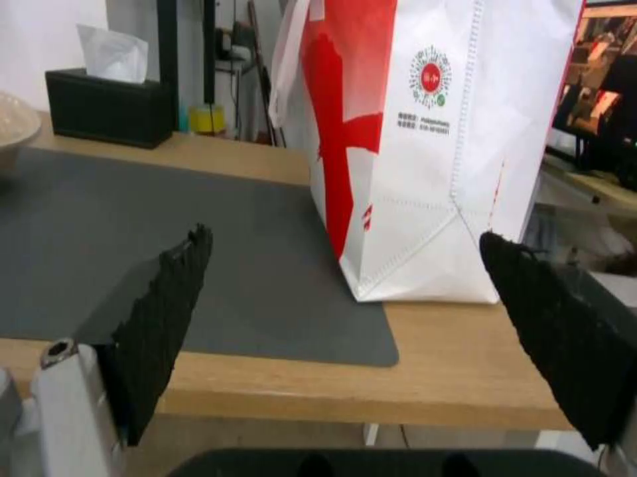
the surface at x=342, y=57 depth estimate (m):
0.335
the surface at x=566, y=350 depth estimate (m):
0.085
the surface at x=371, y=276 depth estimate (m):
0.364
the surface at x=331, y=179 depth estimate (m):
0.375
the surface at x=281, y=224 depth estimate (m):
0.506
